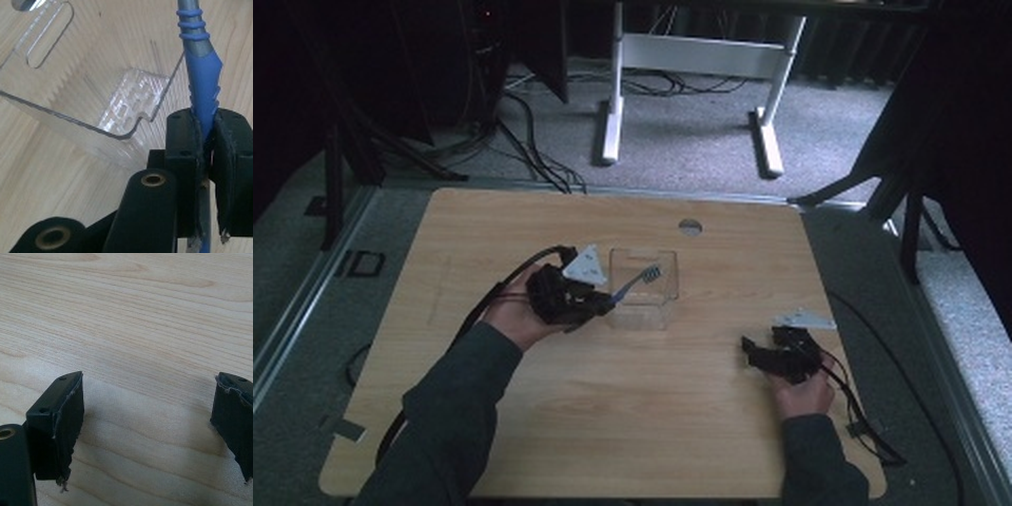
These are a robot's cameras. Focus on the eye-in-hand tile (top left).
[INFO] the utensil at x=199, y=85 z distance from camera: 9.6 cm.
[INFO] the spot at x=160, y=158 z distance from camera: 9.1 cm.
[INFO] the spot at x=63, y=35 z distance from camera: 21.8 cm.
[INFO] the spot at x=78, y=138 z distance from camera: 21.9 cm.
[INFO] the spot at x=30, y=205 z distance from camera: 27.3 cm.
[INFO] the spot at x=3, y=158 z distance from camera: 30.2 cm.
[INFO] the spot at x=35, y=10 distance to camera: 38.4 cm.
